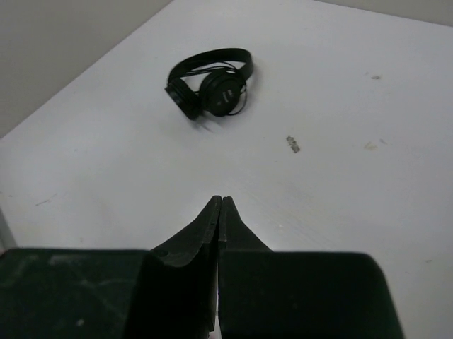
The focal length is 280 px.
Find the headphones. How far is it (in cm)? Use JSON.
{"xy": [222, 88], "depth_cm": 41.4}
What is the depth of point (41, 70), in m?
0.60
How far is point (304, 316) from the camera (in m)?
0.03
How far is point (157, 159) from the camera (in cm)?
44.8
